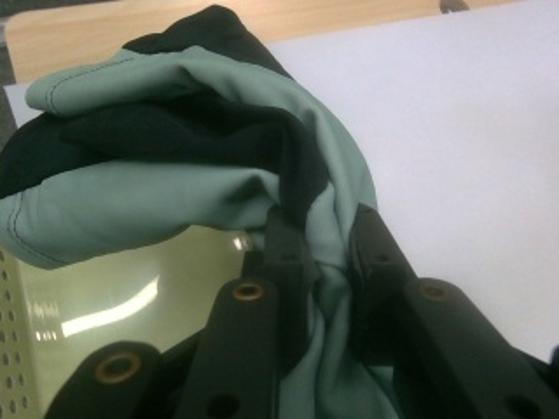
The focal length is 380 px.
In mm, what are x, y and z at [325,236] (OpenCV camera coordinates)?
(11, 7, 93)

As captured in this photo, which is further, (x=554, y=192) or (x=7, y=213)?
(x=554, y=192)

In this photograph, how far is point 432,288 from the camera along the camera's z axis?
2.88 inches

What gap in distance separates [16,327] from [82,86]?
0.797ft

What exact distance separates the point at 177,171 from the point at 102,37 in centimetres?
37.6

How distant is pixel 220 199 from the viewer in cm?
10.6

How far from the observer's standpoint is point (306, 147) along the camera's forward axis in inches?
3.86

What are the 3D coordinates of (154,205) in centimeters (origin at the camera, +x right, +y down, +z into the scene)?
(-3.5, -0.1, 10.7)

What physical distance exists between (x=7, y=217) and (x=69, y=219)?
0.067 ft

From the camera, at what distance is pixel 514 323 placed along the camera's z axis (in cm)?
37.7

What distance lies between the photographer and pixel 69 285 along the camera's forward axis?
1.002ft

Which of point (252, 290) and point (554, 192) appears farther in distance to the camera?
point (554, 192)

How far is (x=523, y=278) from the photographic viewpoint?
0.40m

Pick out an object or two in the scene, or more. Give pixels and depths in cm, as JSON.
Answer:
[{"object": "green fabric", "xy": [175, 149], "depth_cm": 10.8}]

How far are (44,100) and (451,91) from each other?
448 mm

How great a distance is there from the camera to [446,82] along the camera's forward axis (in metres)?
0.45

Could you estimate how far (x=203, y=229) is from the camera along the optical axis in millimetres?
340
